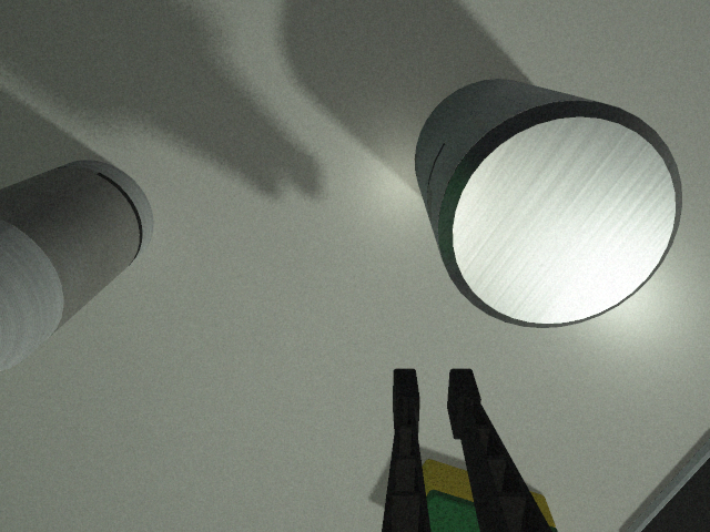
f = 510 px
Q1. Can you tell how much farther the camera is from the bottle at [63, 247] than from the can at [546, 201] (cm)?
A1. About 4.7 centimeters

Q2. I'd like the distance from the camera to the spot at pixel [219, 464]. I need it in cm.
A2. About 34.4 centimeters

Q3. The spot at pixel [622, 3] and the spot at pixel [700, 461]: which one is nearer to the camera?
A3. The spot at pixel [622, 3]

